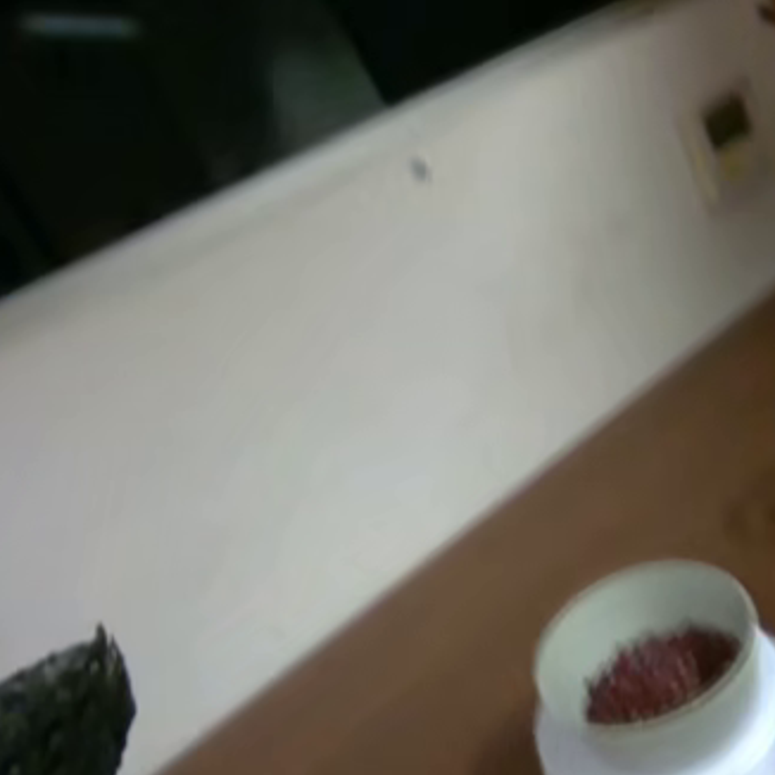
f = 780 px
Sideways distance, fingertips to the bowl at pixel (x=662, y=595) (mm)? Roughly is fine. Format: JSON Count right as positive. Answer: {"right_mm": 93}
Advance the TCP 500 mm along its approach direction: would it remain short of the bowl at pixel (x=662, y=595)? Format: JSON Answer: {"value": false}
